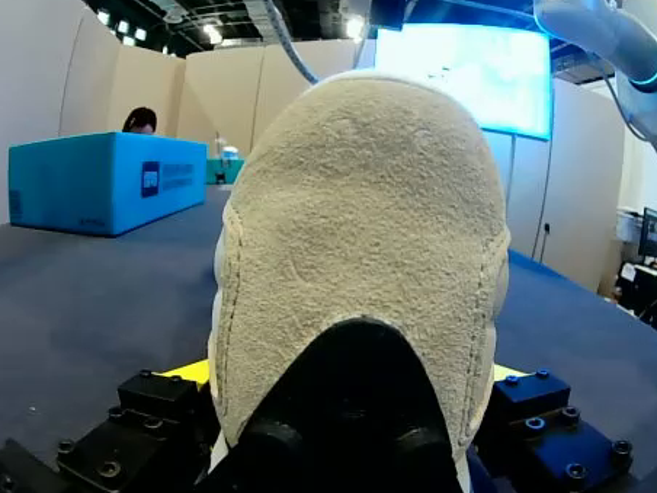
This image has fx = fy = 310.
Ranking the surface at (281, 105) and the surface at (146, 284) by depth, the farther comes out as the surface at (281, 105).
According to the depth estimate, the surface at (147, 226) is 41.7 centimetres from the camera.
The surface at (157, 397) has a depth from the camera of 6.1 centimetres.
